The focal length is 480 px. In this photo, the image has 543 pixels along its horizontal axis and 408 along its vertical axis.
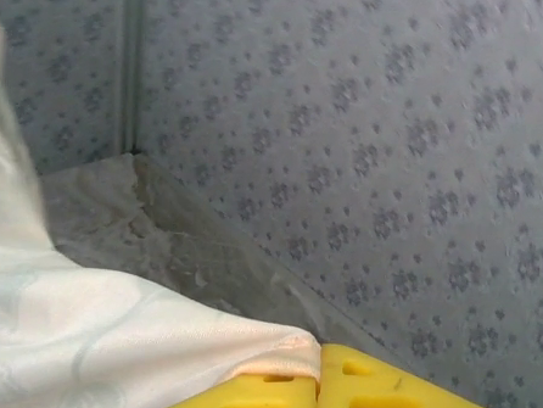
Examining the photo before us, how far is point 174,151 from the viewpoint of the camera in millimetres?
888

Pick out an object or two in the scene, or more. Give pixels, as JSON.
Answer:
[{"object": "hem", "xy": [105, 363]}]

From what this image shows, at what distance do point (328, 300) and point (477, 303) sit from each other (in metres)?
0.229

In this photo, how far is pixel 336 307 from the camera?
701 mm

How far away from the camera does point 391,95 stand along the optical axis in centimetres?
54.6

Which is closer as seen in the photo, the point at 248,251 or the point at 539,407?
the point at 539,407

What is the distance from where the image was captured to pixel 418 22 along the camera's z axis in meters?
0.497

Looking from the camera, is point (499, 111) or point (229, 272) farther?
point (229, 272)

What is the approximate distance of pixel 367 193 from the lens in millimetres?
616

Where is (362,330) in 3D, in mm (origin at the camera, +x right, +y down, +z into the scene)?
(130, 181, 674)

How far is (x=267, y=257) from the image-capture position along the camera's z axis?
761 mm

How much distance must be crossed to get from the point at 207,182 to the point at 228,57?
0.750ft

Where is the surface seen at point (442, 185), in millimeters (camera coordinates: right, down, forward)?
(199, -21, 537)

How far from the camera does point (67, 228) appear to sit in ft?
2.391

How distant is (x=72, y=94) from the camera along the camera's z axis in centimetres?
83.4

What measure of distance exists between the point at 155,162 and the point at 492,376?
2.191ft

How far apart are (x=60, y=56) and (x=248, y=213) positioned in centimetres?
39.3
